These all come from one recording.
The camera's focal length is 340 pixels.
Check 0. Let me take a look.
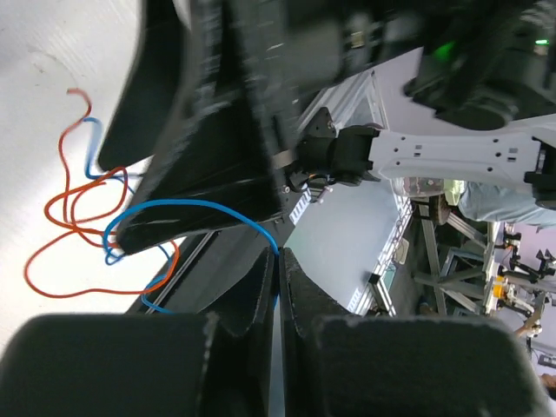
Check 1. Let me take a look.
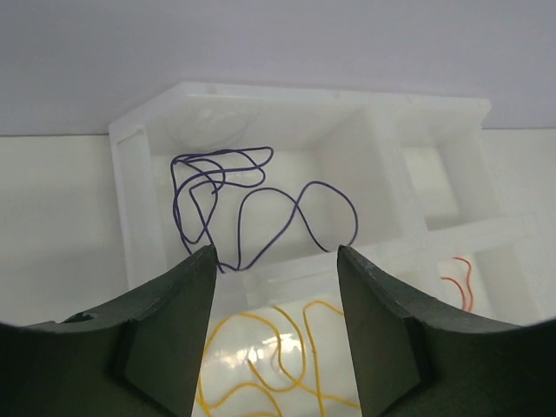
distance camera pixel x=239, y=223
From where the picture was taken, pixel x=239, y=223 is about 0.258 meters away.
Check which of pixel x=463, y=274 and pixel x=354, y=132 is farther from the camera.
Depth comparison of pixel x=463, y=274 and pixel x=354, y=132: the farther is pixel x=463, y=274.
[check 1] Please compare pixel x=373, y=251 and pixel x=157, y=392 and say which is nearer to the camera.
In the comparison between pixel x=373, y=251 and pixel x=157, y=392, the closer to the camera is pixel x=157, y=392.
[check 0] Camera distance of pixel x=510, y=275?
The depth of pixel x=510, y=275 is 2.989 meters.
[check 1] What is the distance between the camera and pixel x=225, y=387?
Measured from the camera, pixel x=225, y=387 is 0.224 meters away.
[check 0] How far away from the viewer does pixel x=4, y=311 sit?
The depth of pixel x=4, y=311 is 0.301 meters.
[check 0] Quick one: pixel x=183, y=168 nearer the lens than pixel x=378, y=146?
yes
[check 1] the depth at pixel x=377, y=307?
The distance between the lens and pixel x=377, y=307 is 0.090 meters.
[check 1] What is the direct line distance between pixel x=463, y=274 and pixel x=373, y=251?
The distance of pixel x=463, y=274 from pixel x=373, y=251 is about 0.181 meters.
